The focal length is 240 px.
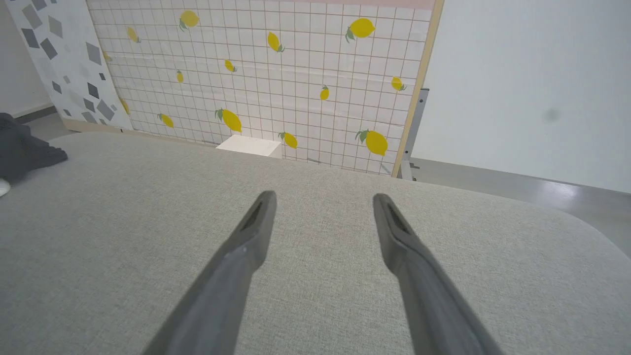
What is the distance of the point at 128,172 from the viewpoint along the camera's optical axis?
384 millimetres

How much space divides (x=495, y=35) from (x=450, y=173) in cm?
53.5

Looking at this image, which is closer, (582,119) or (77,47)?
(582,119)

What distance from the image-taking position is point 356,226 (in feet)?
1.00

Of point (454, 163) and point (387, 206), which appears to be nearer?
point (387, 206)

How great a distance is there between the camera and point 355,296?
227mm

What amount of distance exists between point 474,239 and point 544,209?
0.632 feet

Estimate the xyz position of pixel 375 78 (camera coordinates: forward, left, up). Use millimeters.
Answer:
(783, -194, 316)

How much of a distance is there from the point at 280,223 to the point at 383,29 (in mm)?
682

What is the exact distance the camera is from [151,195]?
0.34 m

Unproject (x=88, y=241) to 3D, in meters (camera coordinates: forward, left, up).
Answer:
(0.264, 0.255, -0.074)

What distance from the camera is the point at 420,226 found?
31.1 cm

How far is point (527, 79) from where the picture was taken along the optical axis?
2.652ft

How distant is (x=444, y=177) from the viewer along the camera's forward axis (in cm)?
108.0

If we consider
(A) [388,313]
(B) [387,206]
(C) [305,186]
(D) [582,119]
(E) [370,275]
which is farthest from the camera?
(D) [582,119]

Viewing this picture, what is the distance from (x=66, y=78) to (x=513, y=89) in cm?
195.1

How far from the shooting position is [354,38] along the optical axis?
741 mm

